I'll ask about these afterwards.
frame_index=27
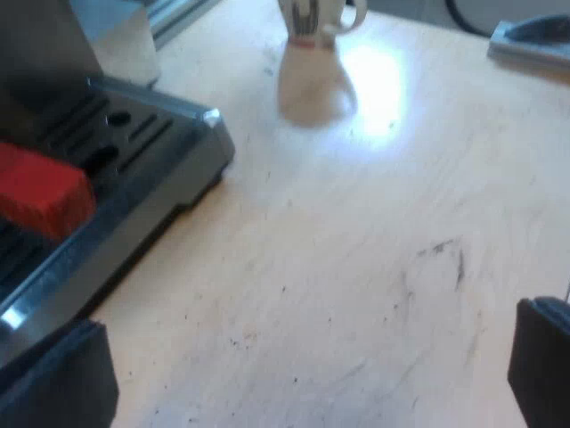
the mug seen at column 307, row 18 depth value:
55 cm
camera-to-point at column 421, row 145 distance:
47 cm
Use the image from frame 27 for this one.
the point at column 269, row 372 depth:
34 cm
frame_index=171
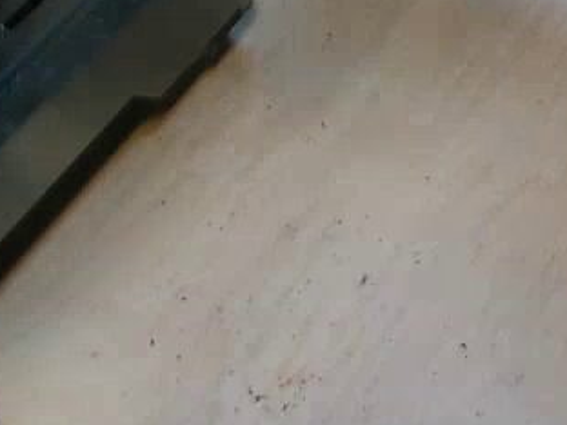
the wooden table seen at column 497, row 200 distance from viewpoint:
37 cm
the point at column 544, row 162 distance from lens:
38 cm
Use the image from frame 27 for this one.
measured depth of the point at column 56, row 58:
42 cm
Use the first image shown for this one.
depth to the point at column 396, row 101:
51 cm
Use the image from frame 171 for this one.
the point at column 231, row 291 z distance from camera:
36 cm
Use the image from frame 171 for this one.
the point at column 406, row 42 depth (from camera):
42 cm
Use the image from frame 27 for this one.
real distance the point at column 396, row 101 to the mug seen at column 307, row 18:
13 cm
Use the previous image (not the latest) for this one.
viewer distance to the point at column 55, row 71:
42 cm
